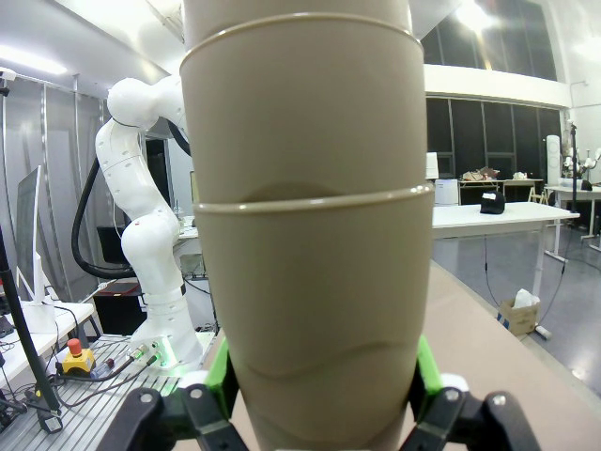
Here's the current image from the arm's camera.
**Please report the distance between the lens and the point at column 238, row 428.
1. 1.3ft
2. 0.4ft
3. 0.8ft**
1. 1.3ft

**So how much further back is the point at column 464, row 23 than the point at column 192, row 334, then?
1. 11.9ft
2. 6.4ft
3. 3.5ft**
1. 11.9ft

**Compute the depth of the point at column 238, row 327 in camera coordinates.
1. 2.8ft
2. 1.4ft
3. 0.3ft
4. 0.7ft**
3. 0.3ft

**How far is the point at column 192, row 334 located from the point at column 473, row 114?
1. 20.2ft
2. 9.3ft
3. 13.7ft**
1. 20.2ft

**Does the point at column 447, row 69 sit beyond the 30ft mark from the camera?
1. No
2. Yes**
1. No

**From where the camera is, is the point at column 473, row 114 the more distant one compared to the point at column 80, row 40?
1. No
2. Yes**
2. Yes

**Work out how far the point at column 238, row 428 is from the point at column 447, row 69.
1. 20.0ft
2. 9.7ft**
1. 20.0ft

